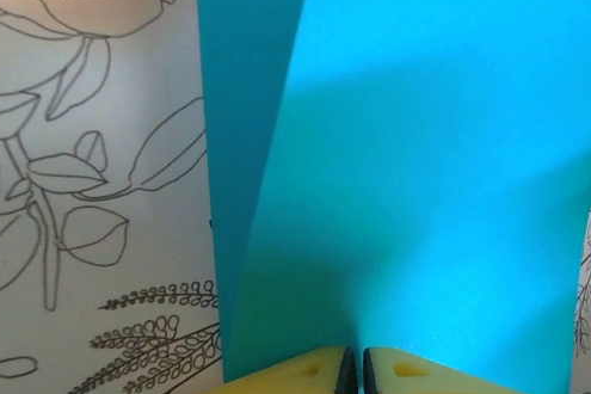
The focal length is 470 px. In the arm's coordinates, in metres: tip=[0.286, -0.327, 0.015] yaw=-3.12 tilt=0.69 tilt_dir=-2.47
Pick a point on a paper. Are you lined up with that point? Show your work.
Paper: pixel (90, 320)
Where the gripper would land if it went straight down: (353, 364)
Error right in the image ≈ -0.047 m
Error up in the image ≈ 0.018 m
Image right, in the arm's axes = (cos(yaw), sin(yaw)) = (cos(-3.12), sin(-3.12)) = (-1.000, -0.022)
Image up, in the arm's axes = (-sin(yaw), cos(yaw)) = (0.022, -1.000)
Move = error right × image right + error up × image up = -0.047 × (-1.000, -0.022) + 0.018 × (0.022, -1.000) = (0.047, -0.017) m
Goal = tip + move = (0.286, -0.327) + (0.047, -0.017) = (0.333, -0.344) m
Distance to move = √(0.047² + (-0.017)²) = 0.050 m
Lined up (within 0.02 m)? 0.050 ≥ 0.02, so no
